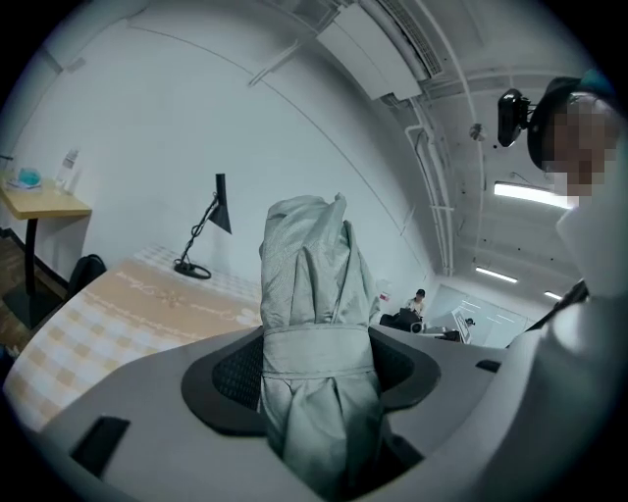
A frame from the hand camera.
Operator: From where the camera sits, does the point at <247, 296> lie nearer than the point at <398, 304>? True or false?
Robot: true
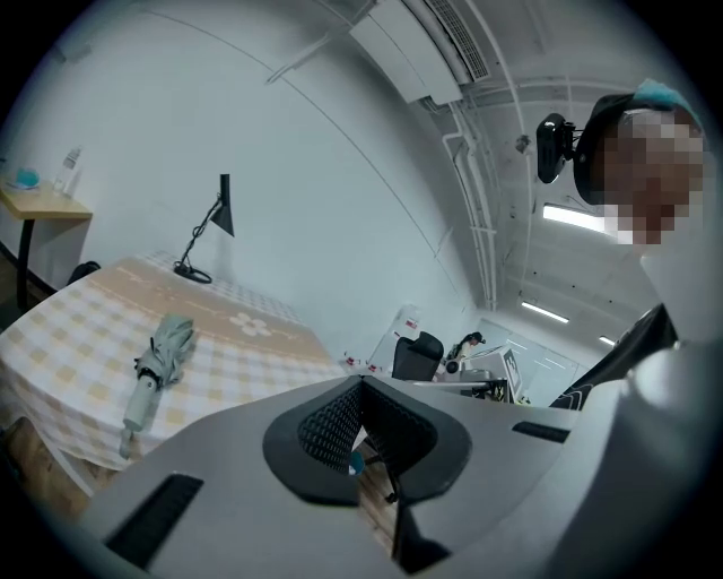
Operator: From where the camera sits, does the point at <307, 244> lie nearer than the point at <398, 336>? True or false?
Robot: true
